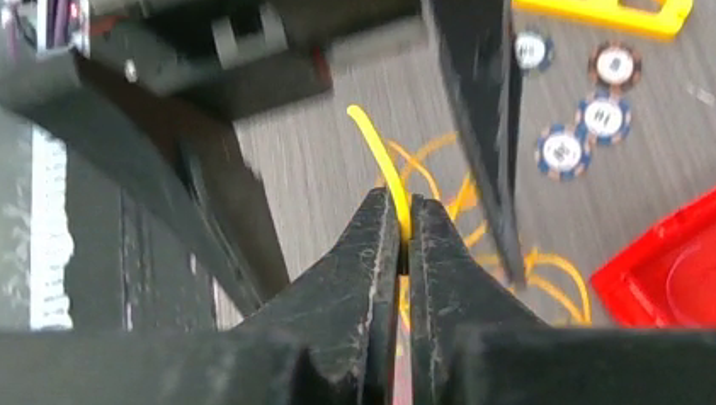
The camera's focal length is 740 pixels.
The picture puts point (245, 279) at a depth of 9 inches.
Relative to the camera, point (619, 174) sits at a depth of 20 inches.
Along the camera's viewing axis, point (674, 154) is 20 inches out.
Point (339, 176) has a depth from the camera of 21 inches.
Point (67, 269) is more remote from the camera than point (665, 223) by 5 inches.
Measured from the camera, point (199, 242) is 8 inches away.
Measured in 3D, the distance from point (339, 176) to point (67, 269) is 8 inches.
